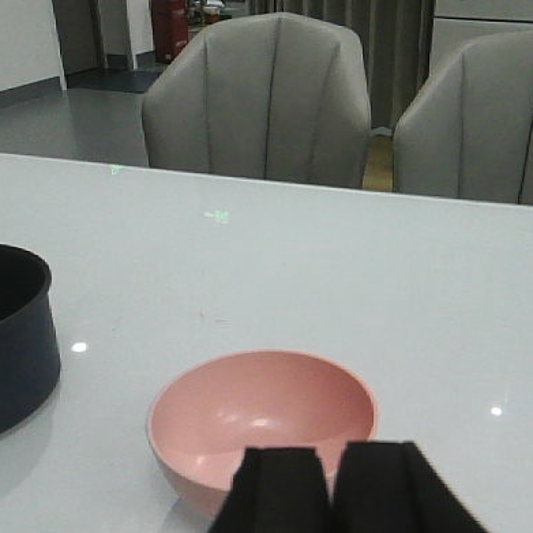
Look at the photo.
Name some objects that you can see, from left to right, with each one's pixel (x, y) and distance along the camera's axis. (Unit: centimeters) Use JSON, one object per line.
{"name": "pink bowl", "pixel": [201, 425], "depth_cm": 41.7}
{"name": "gray chair", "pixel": [280, 97], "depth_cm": 132.6}

